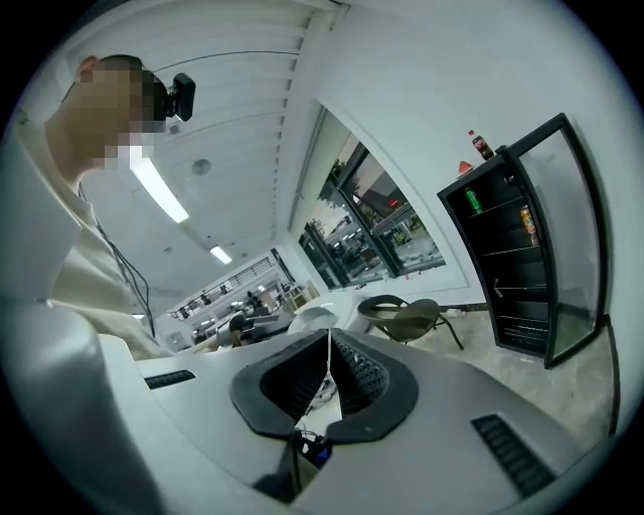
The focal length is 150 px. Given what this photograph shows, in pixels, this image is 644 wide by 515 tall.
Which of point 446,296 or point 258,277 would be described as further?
point 258,277

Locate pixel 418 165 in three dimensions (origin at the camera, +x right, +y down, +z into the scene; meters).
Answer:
(0.617, -0.627, 0.867)

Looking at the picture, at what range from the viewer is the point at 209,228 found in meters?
2.563

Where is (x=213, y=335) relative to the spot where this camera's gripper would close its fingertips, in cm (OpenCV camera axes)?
(-18.9, 8.2, 9.9)

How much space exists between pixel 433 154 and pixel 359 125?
667 mm

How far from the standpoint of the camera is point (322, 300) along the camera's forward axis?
0.266 metres

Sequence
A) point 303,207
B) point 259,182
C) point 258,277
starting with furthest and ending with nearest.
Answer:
point 258,277
point 303,207
point 259,182

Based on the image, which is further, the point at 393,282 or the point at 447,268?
the point at 393,282

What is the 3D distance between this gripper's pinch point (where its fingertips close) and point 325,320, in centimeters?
10.7

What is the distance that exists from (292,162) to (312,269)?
284.8 centimetres

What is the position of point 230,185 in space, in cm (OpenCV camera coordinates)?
(-157.8, -114.3, 207.6)

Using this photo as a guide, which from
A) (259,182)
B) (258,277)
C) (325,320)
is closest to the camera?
(325,320)

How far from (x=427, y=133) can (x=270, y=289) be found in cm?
488.8

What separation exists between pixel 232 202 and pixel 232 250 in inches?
72.43

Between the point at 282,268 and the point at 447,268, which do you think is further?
the point at 282,268

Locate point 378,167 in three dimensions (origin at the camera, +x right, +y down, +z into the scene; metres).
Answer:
(0.540, -0.957, 1.456)

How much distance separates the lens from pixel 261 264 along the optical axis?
4.568 meters

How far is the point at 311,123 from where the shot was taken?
1538mm

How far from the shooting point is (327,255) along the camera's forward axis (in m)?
3.474

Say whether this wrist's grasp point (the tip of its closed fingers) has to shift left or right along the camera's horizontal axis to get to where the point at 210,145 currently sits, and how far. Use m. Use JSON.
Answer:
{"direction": "left", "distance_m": 1.391}

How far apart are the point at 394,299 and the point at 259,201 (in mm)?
3053

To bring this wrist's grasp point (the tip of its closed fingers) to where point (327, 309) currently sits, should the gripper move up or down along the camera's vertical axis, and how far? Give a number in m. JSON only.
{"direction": "down", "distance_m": 0.030}

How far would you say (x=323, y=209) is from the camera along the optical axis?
261.2cm

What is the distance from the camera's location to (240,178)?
82.42 inches

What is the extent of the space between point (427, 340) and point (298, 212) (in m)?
3.256

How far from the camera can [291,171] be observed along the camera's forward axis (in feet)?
7.702

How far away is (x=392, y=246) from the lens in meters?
1.951
